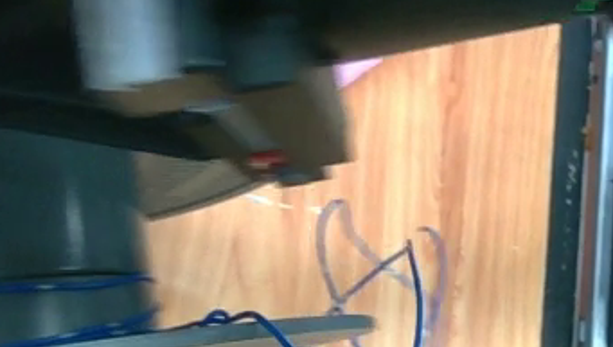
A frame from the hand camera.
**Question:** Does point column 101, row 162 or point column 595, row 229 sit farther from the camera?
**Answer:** It's point column 595, row 229.

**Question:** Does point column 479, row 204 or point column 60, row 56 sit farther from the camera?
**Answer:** It's point column 479, row 204.

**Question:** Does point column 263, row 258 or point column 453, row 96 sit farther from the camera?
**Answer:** It's point column 453, row 96.

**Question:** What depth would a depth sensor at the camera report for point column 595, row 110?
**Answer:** Approximately 51.6 centimetres.

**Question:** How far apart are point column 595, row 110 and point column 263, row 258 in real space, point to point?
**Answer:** Estimated: 25.1 centimetres.

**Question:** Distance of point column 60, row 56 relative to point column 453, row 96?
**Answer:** Roughly 37.6 centimetres.

